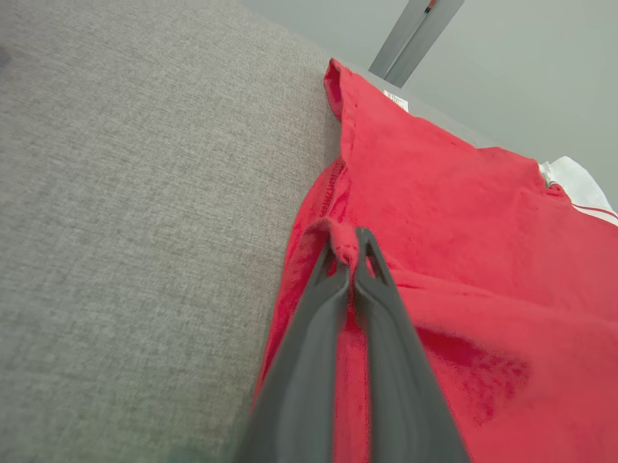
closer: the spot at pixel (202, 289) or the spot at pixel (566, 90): spot at pixel (202, 289)
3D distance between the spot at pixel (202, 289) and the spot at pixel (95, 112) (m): 0.09
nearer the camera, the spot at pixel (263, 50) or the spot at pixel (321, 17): spot at pixel (263, 50)
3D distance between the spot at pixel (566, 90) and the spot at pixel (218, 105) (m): 0.70
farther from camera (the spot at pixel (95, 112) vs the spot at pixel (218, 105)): spot at pixel (218, 105)
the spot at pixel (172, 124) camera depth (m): 0.15
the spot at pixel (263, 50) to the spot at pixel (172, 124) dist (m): 0.11
